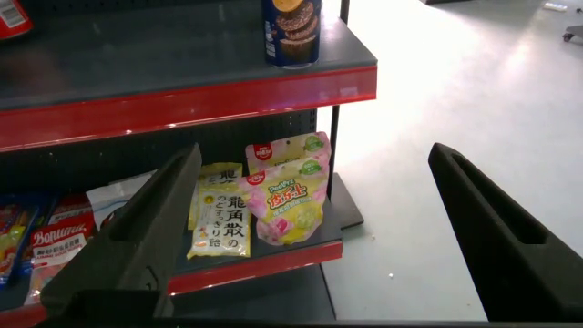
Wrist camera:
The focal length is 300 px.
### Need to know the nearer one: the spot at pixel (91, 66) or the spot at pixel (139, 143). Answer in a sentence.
That's the spot at pixel (91, 66).

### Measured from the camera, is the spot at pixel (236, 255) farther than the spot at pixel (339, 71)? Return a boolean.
true

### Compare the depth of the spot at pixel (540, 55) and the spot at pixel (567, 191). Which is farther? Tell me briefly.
The spot at pixel (540, 55).

